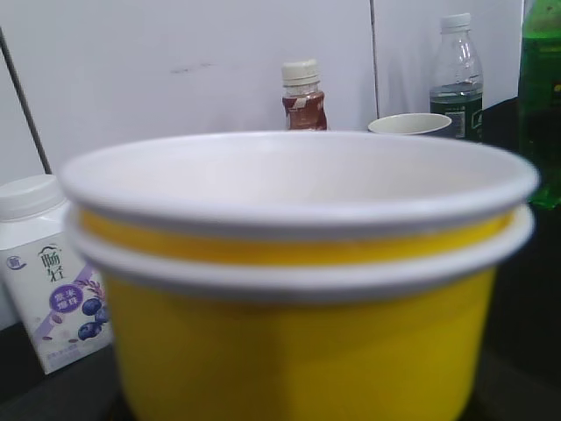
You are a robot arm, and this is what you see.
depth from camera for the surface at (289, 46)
45.0cm
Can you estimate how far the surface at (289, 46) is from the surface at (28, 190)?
29.1cm
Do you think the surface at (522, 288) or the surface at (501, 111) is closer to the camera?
the surface at (522, 288)
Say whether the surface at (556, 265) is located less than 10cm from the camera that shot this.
no
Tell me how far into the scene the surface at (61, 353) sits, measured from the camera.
28.1cm
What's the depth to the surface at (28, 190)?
26.3cm
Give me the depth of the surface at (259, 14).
42.0cm
